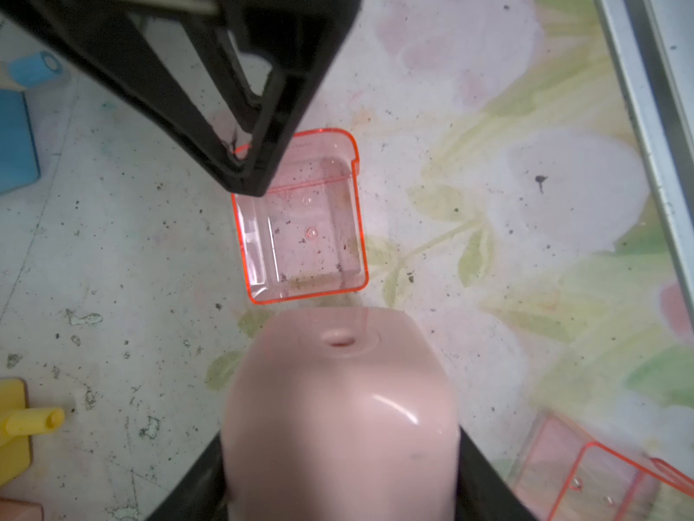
range to the point at (x=362, y=158) (mm)	145
the point at (x=362, y=47) to the point at (x=31, y=502) straight line (mm)	291
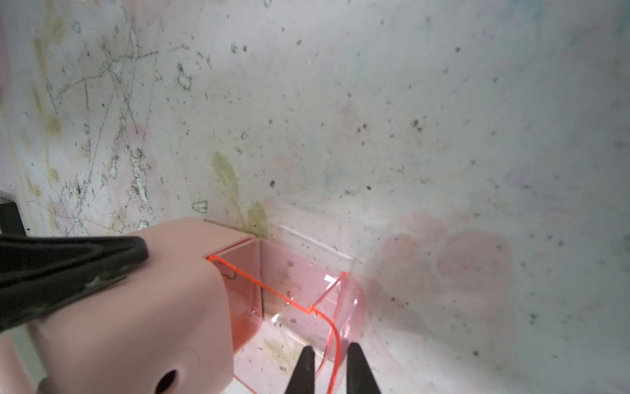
range to the point at (x=406, y=299) (mm)	101
the point at (x=364, y=288) to the point at (x=95, y=335) straight line (mm)	88
